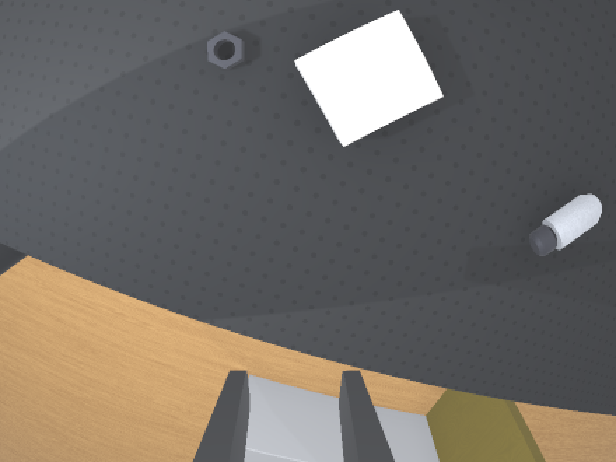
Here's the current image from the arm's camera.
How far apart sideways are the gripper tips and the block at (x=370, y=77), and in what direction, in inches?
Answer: Roughly 1.2 in to the right.
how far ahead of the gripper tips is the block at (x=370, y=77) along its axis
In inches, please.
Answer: Roughly 3.0 in ahead of the tips.
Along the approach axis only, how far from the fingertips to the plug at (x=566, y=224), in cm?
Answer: 7.7 cm more.
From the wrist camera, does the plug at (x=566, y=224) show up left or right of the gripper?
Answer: Right, as far as I can tell.
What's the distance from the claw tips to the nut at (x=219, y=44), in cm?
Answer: approx 15.0 cm
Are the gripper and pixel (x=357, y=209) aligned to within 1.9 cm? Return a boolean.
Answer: false
